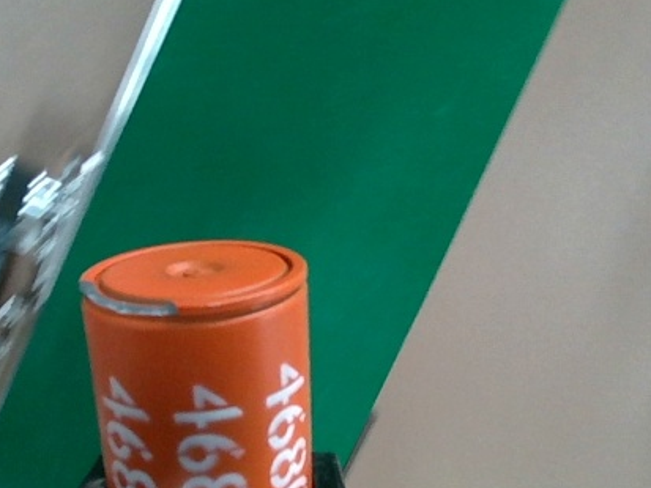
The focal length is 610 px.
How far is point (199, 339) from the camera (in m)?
0.104
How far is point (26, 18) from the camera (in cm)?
24.8
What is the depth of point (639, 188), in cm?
40.6
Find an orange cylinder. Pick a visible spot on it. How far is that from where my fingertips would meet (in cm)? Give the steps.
Where the fingertips would meet: at (218, 484), depth ~ 16.4 cm
Orange cylinder: at (194, 325), depth ~ 10.4 cm
Forward = object depth - fingertip depth = 10.4 - 16.4 = -6.0 cm
Right of the fingertips ~ 0.0 cm
Down from the fingertips ~ -5.0 cm
Straight-line distance = sqrt(forward**2 + right**2 + down**2) = sqrt((-6.0)**2 + 0.0**2 + (-5.0)**2) = 7.8 cm
